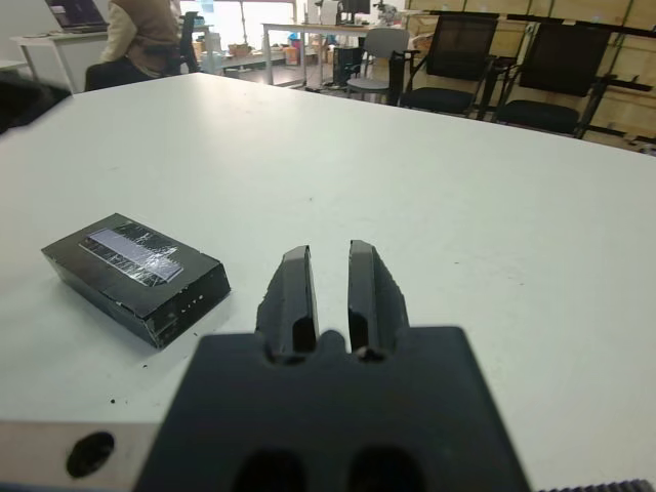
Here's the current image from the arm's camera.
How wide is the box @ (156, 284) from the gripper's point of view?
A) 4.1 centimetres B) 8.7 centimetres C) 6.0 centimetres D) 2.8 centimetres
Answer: C
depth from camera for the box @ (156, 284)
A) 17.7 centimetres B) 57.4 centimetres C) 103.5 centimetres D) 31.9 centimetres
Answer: A
